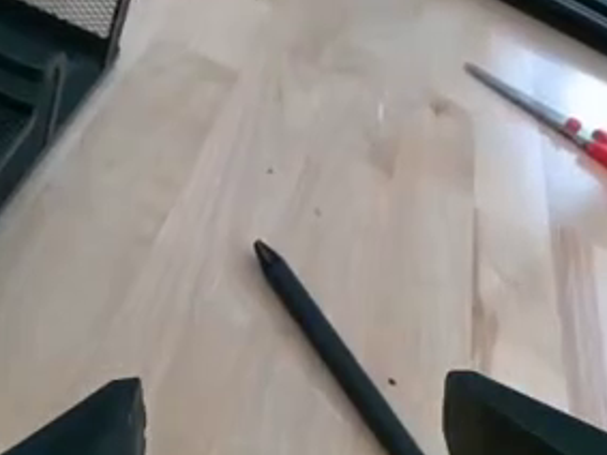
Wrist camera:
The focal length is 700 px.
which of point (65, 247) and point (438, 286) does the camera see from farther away point (438, 286)
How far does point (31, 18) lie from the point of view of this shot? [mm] 310 millimeters
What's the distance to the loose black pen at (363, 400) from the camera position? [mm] 246 millimeters
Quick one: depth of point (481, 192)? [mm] 385 millimeters
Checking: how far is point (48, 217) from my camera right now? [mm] 245 millimeters
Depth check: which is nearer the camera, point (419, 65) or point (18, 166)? point (18, 166)
